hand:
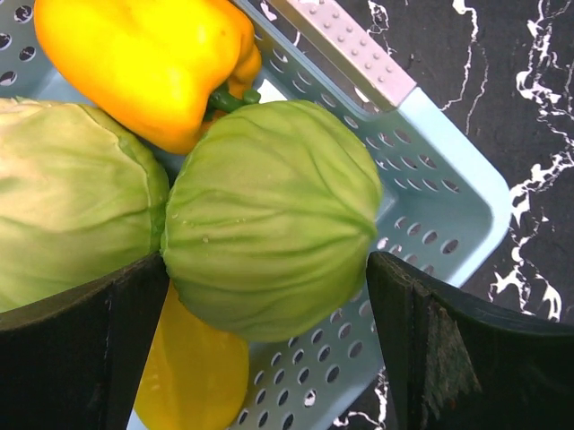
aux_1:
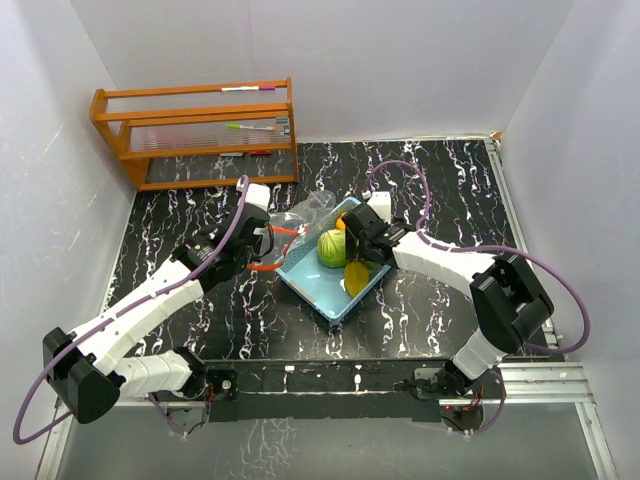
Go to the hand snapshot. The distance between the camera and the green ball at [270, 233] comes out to 11 cm.
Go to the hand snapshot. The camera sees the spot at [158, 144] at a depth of 14 cm.
